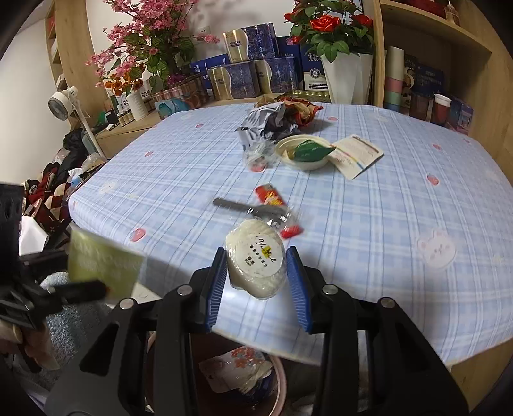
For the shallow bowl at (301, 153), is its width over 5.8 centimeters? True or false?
false

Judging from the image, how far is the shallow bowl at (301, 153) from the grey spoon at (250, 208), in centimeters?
approximately 10.1 centimeters

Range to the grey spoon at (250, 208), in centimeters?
approximately 23.9 centimeters

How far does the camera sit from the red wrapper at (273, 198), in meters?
approximately 0.236 meters

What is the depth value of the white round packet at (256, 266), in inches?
approximately 4.5 inches

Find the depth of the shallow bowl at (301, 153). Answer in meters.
approximately 0.256 meters

